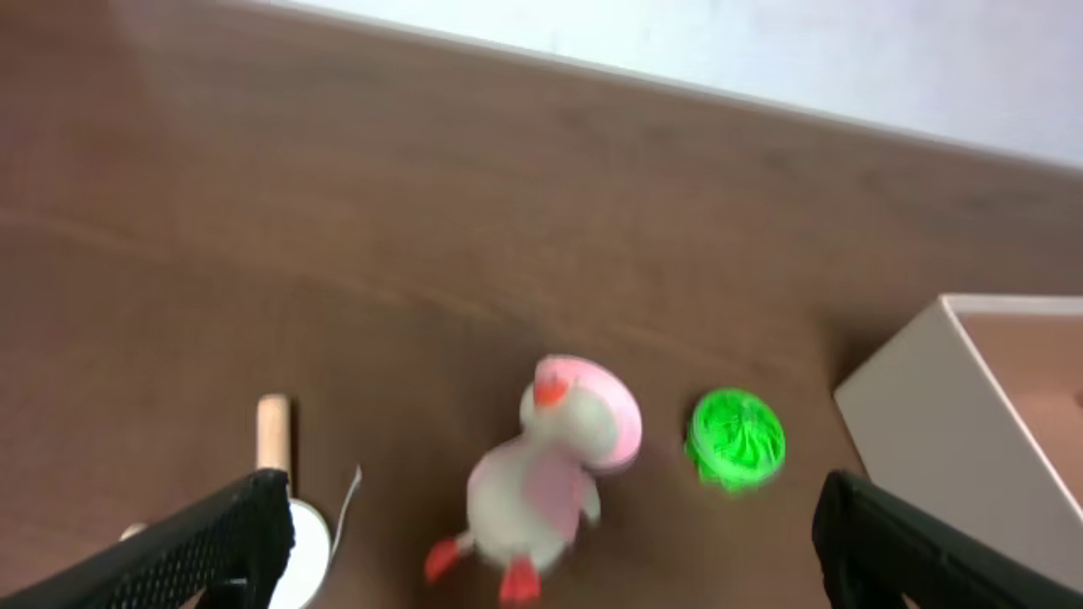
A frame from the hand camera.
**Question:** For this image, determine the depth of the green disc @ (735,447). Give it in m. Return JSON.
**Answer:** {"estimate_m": 0.294}

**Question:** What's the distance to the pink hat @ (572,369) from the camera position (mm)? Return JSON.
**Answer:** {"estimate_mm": 283}

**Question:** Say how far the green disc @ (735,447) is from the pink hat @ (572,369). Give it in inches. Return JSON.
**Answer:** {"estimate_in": 3.9}

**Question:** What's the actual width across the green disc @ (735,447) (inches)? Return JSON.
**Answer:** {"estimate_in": 2.0}

